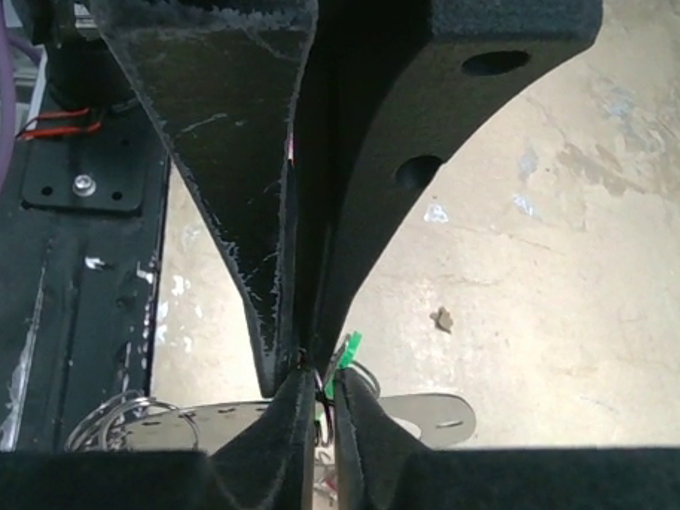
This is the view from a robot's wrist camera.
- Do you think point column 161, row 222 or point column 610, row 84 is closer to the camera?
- Point column 161, row 222 is the nearer one.
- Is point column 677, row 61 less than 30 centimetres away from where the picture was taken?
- no
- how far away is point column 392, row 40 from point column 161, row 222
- That's roughly 34.5 centimetres.
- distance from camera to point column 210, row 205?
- About 10.4 centimetres from the camera.
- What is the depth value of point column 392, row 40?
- Somewhere near 7.5 centimetres.
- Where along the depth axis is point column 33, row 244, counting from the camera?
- The camera is 37.1 centimetres from point column 33, row 244.
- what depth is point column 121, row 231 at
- Around 38.9 centimetres.
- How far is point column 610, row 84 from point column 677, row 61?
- About 8.8 centimetres apart.
